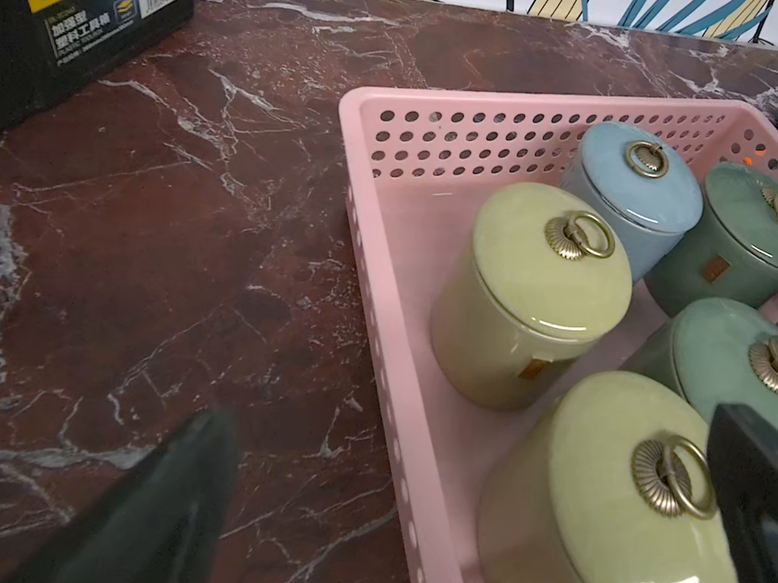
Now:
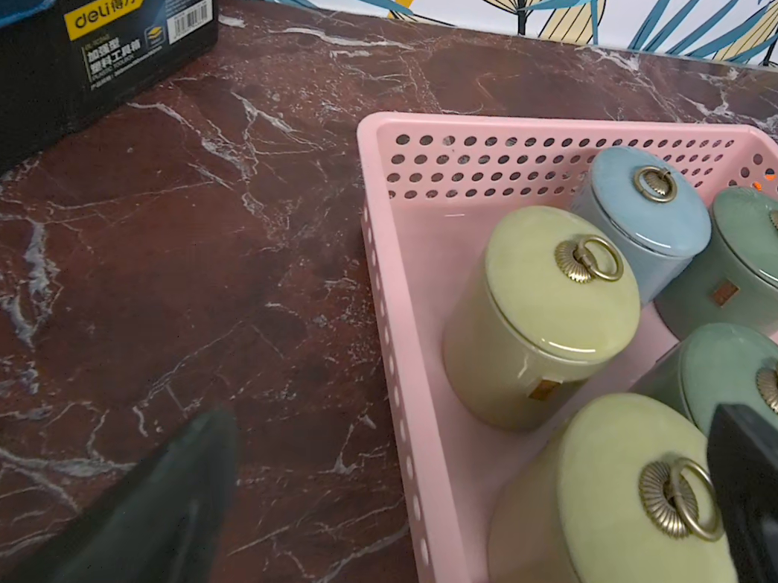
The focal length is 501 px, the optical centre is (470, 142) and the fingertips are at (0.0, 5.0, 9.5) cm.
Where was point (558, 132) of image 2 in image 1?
[547, 108]
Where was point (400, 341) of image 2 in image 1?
[385, 324]
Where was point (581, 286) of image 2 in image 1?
[572, 263]
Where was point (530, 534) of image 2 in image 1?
[520, 514]
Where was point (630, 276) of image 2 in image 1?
[621, 253]
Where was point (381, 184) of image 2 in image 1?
[365, 162]
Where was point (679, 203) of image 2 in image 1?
[670, 179]
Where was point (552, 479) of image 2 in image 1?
[543, 458]
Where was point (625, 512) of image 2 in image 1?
[617, 491]
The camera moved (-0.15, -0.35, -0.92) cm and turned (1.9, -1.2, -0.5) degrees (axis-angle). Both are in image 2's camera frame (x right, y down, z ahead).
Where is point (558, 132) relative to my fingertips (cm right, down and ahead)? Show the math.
Match in image 1: (547, 108)
Lens distortion: small
With the camera's turn undone = (547, 108) rotated by (-1.9, 1.2, 0.5) degrees = (558, 125)
Shift in y = 125 - 132 = -7 px, too small to triangulate
Estimated depth ~ 34.0 cm
Right of the camera = (x - centre x) * depth / focal length = (558 - 470) * 34.0 / 501 = 6.0 cm
Down from the camera = (y - centre y) * depth / focal length = (132 - 142) * 34.0 / 501 = -0.7 cm
From the fingertips = (right, down, depth) - fingertips = (6.0, -0.7, 34.0) - (0.0, 5.0, 9.5) = (6.0, -5.7, 24.5) cm
Between the fingers? no
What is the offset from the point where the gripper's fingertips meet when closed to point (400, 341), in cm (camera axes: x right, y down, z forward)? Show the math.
Match in image 1: (385, 324)
Lens distortion: small
With the camera's turn undone = (385, 324) rotated by (-1.9, 1.2, 0.5) degrees = (393, 342)
Shift in x = 393 - 400 = -7 px, too small to triangulate
Estimated depth ~ 20.2 cm
Right of the camera ~ -2.8 cm
Down from the camera ~ 7.5 cm
From the fingertips = (right, down, depth) - fingertips = (-2.8, 7.5, 20.2) - (0.0, 5.0, 9.5) = (-2.8, 2.5, 10.7) cm
Between the fingers? no
